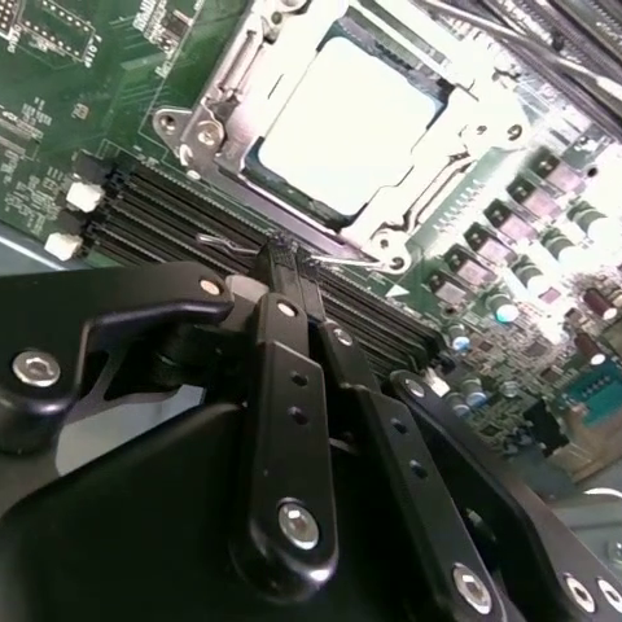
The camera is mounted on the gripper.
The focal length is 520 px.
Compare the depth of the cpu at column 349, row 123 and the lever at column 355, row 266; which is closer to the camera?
The cpu.
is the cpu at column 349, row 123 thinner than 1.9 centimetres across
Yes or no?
No.
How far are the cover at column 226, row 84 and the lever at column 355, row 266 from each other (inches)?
About 3.1 inches.
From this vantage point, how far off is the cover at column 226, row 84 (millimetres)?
About 151 millimetres.
